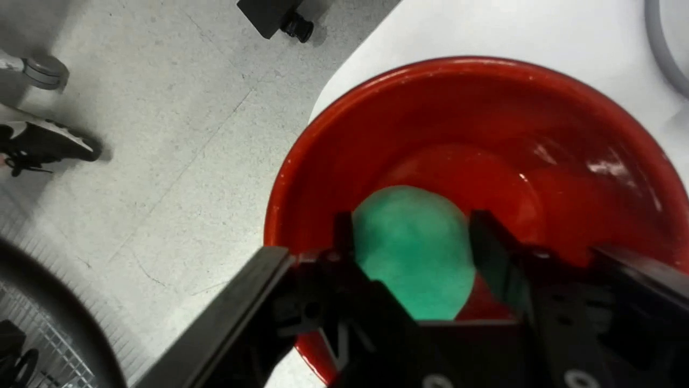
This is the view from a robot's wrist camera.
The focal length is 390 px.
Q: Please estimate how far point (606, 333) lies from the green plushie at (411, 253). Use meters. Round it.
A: 0.07
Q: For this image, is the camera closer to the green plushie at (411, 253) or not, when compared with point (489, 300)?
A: Yes
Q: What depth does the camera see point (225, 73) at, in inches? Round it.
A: 29
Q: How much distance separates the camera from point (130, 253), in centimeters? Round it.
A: 90
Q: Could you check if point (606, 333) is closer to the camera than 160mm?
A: Yes
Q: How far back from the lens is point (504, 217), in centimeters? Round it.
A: 19
